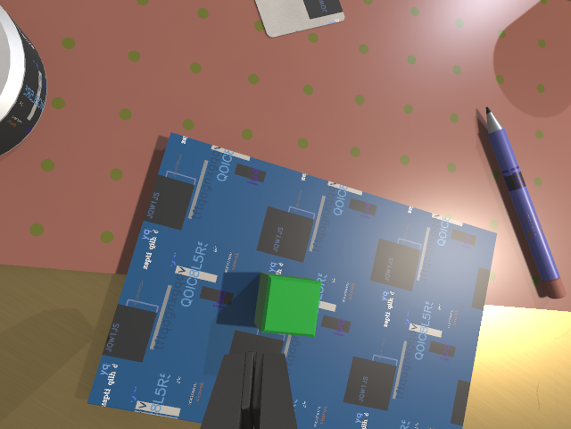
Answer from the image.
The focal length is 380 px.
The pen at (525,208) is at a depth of 0.256 m.
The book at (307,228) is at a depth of 0.223 m.
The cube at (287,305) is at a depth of 0.189 m.
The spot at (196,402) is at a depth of 0.202 m.
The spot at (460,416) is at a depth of 0.233 m.
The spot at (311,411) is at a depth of 0.214 m.
